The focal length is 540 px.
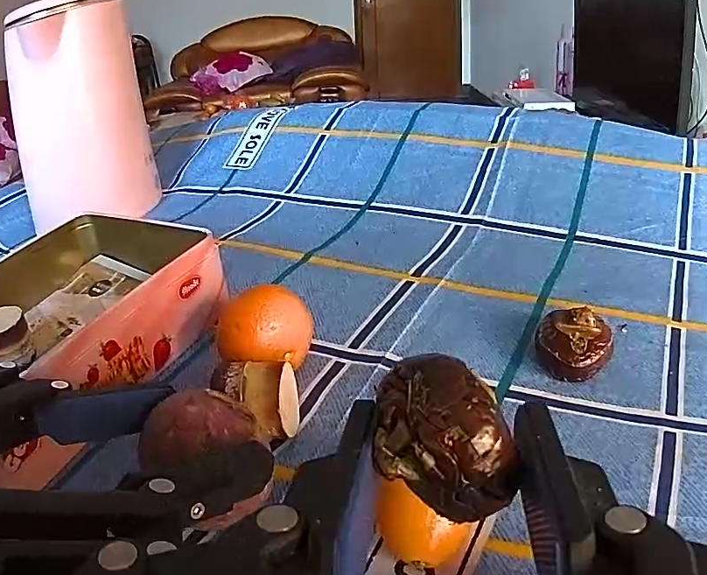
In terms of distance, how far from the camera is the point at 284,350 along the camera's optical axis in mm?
240

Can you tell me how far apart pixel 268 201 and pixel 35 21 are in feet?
0.87

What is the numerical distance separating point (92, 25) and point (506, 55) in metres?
3.44

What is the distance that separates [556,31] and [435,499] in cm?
289.4

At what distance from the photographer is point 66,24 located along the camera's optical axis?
36.1 cm

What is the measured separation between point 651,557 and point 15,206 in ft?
2.00

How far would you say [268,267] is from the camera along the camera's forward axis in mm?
354

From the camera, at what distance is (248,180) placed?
480mm

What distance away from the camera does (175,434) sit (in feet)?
0.54

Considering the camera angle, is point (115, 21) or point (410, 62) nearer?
point (115, 21)

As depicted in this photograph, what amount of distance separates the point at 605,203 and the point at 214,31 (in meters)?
3.91

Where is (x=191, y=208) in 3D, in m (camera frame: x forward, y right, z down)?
(0.465, -0.147, -0.069)

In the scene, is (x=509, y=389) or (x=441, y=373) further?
(x=509, y=389)

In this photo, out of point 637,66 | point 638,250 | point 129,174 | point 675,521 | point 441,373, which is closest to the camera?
point 441,373

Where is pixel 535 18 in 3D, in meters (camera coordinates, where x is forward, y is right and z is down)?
(2.680, 0.997, -1.553)

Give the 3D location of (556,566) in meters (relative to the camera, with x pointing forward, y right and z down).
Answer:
(0.068, 0.029, 0.042)

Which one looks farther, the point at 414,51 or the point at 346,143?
the point at 414,51

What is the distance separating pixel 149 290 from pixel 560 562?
23.5cm

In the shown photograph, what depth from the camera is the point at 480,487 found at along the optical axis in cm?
9.5

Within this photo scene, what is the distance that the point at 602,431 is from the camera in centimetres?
20.0

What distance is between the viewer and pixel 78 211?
43.7 cm

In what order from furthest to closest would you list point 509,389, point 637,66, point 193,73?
point 193,73 → point 637,66 → point 509,389

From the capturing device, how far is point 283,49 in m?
3.50
